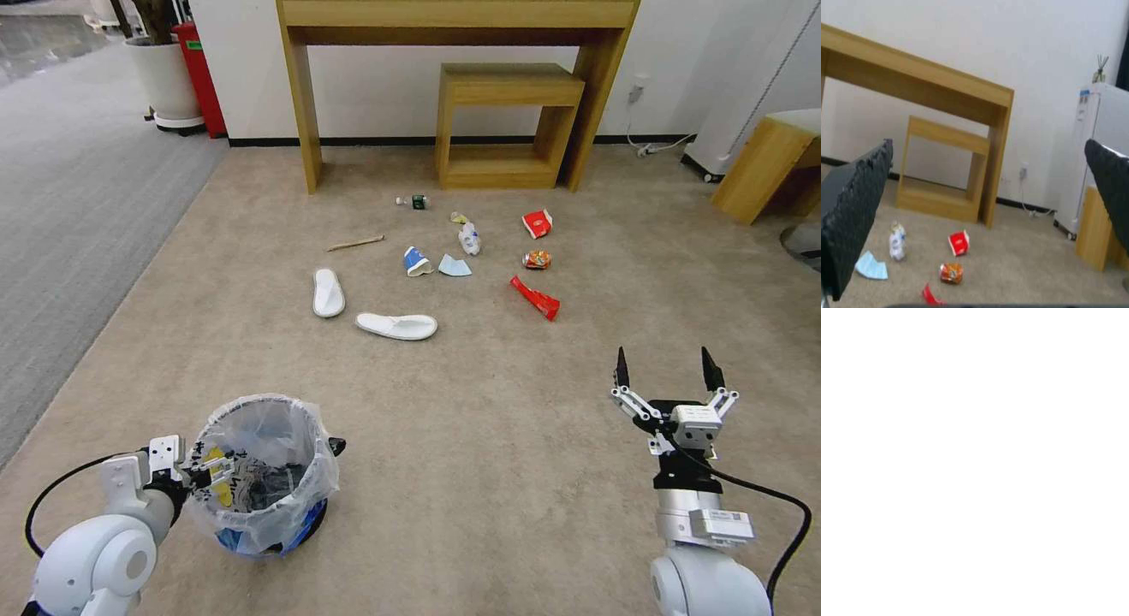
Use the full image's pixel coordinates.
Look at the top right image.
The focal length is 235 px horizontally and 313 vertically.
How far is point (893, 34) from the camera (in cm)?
197.0
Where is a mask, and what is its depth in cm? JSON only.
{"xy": [871, 267], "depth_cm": 90.0}
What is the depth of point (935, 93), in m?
1.759
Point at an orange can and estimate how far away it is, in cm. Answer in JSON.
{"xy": [951, 273], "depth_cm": 97.0}
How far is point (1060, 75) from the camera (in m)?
2.340
